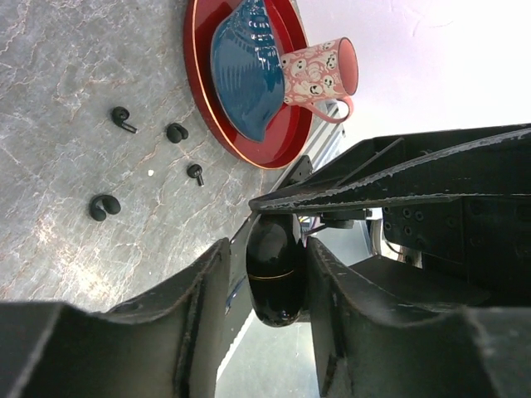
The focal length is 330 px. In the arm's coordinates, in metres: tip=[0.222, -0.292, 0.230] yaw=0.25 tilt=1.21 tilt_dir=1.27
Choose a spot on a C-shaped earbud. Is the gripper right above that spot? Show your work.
C-shaped earbud: at (109, 202)
Spot straight below the gripper: (61, 228)
Offset right in the picture: about 0.038 m
Offset up in the picture: about 0.023 m
Picture right, in the arm's axes = (cos(yaw), sin(yaw)) = (cos(0.25), sin(0.25)) = (0.969, 0.247)
Picture up, in the arm's axes = (-sin(yaw), cos(yaw)) = (-0.247, 0.969)
Move = offset right * picture right + offset up * picture up = 0.038 * (0.969, 0.247) + 0.023 * (-0.247, 0.969) = (0.031, 0.032) m
New position = tip + move = (0.222, -0.292) + (0.031, 0.032) = (0.253, -0.260) m
Distance to move = sqrt(0.031^2 + 0.032^2) = 0.045 m
Lined up (within 0.02 m)? 0.045 >= 0.02, so no
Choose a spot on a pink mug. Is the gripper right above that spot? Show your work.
Pink mug: at (321, 70)
Spot straight below the gripper: (61, 228)
Offset right in the picture: about 0.314 m
Offset up in the picture: about 0.225 m
Picture right, in the arm's axes = (cos(yaw), sin(yaw)) = (cos(0.25), sin(0.25)) = (0.969, 0.247)
Picture up, in the arm's axes = (-sin(yaw), cos(yaw)) = (-0.247, 0.969)
Move = offset right * picture right + offset up * picture up = 0.314 * (0.969, 0.247) + 0.225 * (-0.247, 0.969) = (0.249, 0.296) m
New position = tip + move = (0.222, -0.292) + (0.249, 0.296) = (0.471, 0.004) m
Distance to move = sqrt(0.249^2 + 0.296^2) = 0.387 m
Lined up (within 0.02 m)? 0.387 >= 0.02, so no
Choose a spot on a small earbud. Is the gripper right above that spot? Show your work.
Small earbud: at (120, 115)
Spot straight below the gripper: (61, 228)
Offset right in the picture: about 0.047 m
Offset up in the picture: about 0.109 m
Picture right, in the arm's axes = (cos(yaw), sin(yaw)) = (cos(0.25), sin(0.25)) = (0.969, 0.247)
Picture up, in the arm's axes = (-sin(yaw), cos(yaw)) = (-0.247, 0.969)
Move = offset right * picture right + offset up * picture up = 0.047 * (0.969, 0.247) + 0.109 * (-0.247, 0.969) = (0.019, 0.117) m
New position = tip + move = (0.222, -0.292) + (0.019, 0.117) = (0.241, -0.175) m
Distance to move = sqrt(0.019^2 + 0.117^2) = 0.119 m
Lined up (within 0.02 m)? 0.119 >= 0.02, so no
